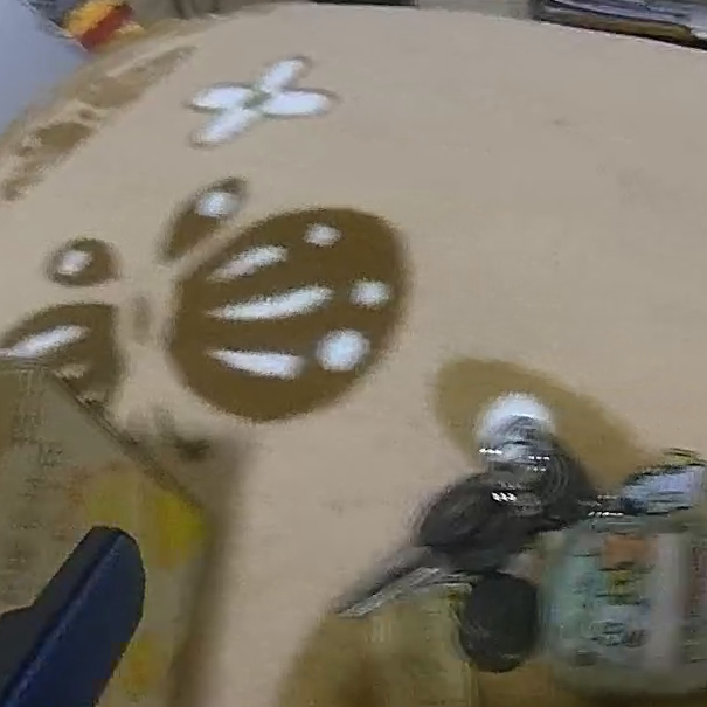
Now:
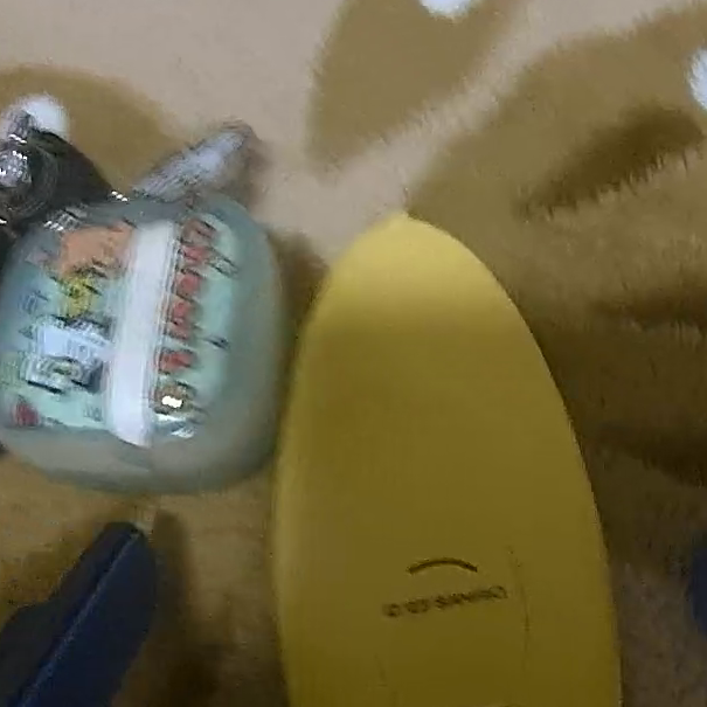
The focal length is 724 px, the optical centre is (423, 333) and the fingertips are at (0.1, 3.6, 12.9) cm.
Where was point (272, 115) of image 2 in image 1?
out of view
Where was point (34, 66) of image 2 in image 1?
[513, 364]
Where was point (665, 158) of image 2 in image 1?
out of view
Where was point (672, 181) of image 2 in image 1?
out of view
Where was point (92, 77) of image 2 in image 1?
[569, 388]
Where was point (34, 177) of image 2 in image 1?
[549, 475]
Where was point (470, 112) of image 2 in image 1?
out of view
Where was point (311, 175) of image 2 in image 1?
out of view
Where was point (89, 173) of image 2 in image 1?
[577, 469]
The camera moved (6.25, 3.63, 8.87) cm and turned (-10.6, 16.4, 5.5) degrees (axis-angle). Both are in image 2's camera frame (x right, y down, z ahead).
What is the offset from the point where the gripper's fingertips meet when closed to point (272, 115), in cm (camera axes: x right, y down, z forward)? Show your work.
Same point in image 1: out of view, so can't triangulate
Estimated depth ~ 15.5 cm
Right of the camera ~ -3.4 cm
Down from the camera ~ -4.9 cm
From the fingertips = (right, down, depth) - fingertips = (-3.4, -4.9, 15.5) - (0.1, 3.6, 12.9) = (-3.5, -8.5, 2.6) cm
Between the fingers? no
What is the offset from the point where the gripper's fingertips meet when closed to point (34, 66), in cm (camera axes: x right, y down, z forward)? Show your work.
Same point in image 1: (513, 364)
Lens distortion: too large to triangulate
Estimated depth ~ 16.7 cm
Right of the camera ~ -10.6 cm
Down from the camera ~ -7.3 cm
From the fingertips = (right, down, depth) - fingertips = (-10.6, -7.3, 16.7) - (0.1, 3.6, 12.9) = (-10.7, -10.9, 3.8) cm
Between the fingers? no
